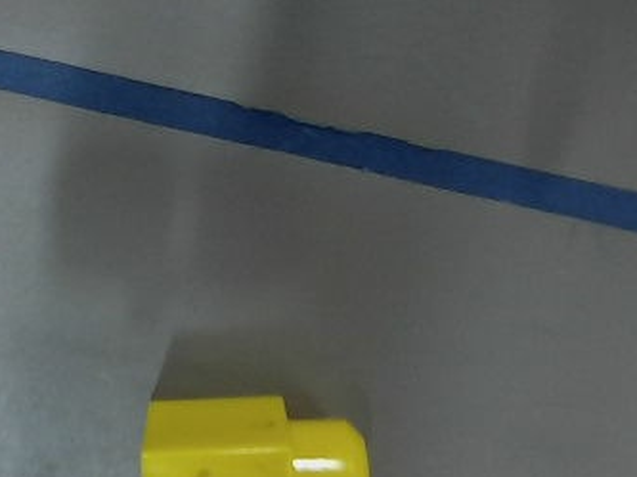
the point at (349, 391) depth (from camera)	24.5 centimeters
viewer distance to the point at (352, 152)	23.0 centimeters
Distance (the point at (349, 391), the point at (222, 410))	3.6 centimeters
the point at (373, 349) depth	24.3 centimeters
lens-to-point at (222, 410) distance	23.1 centimeters
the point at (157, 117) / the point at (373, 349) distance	8.5 centimeters
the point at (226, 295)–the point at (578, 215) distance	9.5 centimeters
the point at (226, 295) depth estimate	23.6 centimeters
